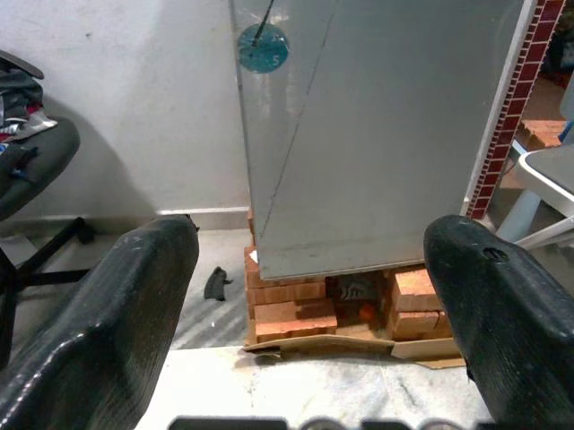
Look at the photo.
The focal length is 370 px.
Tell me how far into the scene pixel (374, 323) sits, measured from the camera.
~95.5 cm
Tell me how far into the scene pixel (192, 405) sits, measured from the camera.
~82.0 cm
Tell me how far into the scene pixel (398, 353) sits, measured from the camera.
~86.4 cm
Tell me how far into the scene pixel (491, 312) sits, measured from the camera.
~7.1 cm
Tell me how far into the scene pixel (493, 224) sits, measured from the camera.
~124.7 cm
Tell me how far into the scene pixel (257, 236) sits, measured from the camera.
~75.2 cm
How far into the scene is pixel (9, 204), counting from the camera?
~75.2 cm
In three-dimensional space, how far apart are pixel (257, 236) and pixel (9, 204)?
~52.0 cm
